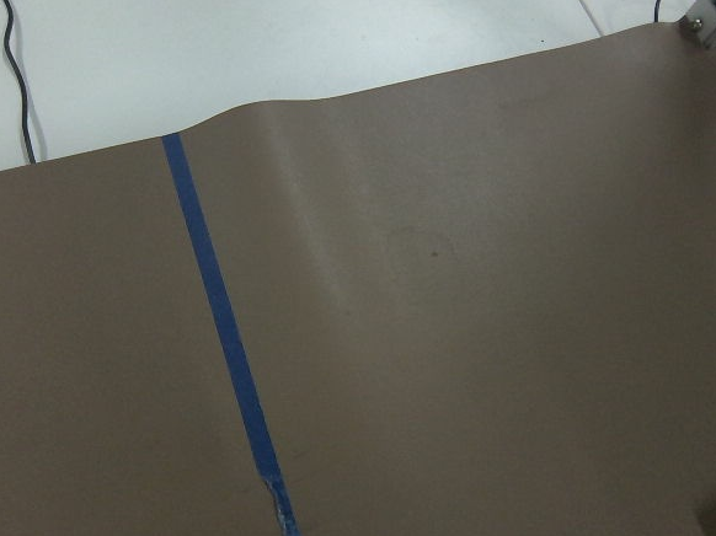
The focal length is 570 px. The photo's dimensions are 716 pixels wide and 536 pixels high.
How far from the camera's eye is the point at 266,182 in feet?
1.081

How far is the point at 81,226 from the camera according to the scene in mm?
310

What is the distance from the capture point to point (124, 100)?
461mm

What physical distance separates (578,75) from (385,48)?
18.9 cm

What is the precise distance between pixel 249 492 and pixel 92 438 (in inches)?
3.08

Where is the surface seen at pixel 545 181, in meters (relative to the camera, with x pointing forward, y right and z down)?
(0.352, 0.116, -0.054)

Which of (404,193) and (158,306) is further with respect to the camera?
(404,193)

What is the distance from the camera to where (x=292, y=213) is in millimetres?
325

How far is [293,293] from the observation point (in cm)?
30.8

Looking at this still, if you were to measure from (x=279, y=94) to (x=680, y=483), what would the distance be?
39.5cm

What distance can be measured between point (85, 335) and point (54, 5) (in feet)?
1.133

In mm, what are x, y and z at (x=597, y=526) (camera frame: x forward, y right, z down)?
(278, 118, 128)

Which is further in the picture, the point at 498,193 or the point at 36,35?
the point at 36,35

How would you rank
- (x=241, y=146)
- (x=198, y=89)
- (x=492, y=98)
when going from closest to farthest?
(x=241, y=146), (x=492, y=98), (x=198, y=89)

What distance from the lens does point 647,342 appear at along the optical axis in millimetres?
319

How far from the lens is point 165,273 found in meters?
0.305

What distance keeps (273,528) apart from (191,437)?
58mm

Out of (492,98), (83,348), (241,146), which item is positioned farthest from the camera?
(492,98)

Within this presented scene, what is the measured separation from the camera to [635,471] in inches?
11.45

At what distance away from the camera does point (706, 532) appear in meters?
0.283

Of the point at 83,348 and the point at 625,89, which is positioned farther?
the point at 625,89

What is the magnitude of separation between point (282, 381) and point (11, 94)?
1.121 ft

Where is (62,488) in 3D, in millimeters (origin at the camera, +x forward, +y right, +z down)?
(262, -135, 101)
